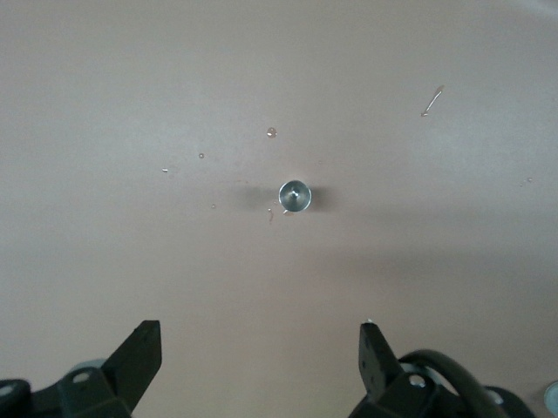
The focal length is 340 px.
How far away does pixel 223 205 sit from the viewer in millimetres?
627

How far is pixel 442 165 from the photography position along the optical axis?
603 millimetres

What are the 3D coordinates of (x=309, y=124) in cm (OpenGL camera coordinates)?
(5.0, 15.8, -60.3)

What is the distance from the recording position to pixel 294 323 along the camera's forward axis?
0.65m

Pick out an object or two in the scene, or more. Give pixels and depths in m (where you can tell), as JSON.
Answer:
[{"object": "thin pale stick", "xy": [435, 97], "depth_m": 0.588}, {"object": "small metal cup", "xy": [296, 197]}]

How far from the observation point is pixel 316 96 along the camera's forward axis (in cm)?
59.6

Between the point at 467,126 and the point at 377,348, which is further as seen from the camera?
the point at 467,126

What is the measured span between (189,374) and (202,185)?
1.249 ft

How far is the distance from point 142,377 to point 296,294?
20.57 inches

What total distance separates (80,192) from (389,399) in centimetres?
68.3

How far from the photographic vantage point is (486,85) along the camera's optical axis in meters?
0.58

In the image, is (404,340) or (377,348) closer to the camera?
(377,348)

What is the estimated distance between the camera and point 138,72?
602mm

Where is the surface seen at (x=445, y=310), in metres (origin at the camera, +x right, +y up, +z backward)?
(0.311, -0.185, -0.636)

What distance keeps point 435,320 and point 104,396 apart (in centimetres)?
66.1

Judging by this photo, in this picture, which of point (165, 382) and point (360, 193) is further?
point (165, 382)

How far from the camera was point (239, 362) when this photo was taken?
26.14 inches

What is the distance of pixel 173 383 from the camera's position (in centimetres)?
67.5
